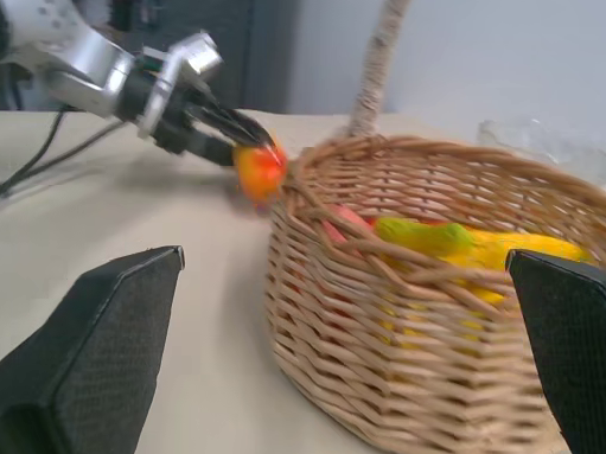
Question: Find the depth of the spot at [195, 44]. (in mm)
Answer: 416 millimetres, roughly.

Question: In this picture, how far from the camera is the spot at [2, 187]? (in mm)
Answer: Roughly 399 millimetres.

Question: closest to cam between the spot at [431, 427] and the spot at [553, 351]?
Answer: The spot at [553, 351] is the nearer one.

